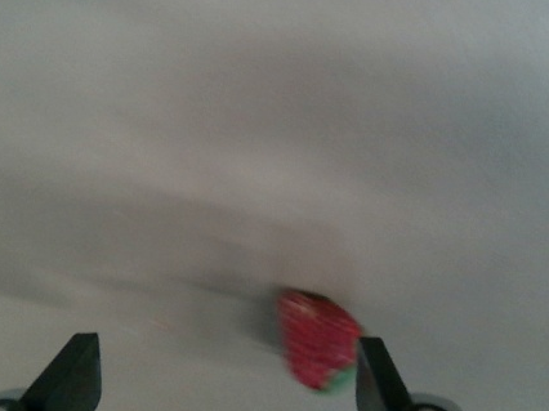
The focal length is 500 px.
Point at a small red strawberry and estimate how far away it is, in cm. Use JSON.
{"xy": [320, 334], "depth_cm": 18.3}
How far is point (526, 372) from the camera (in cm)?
21.4
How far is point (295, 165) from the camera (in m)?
0.176
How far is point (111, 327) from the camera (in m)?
0.198
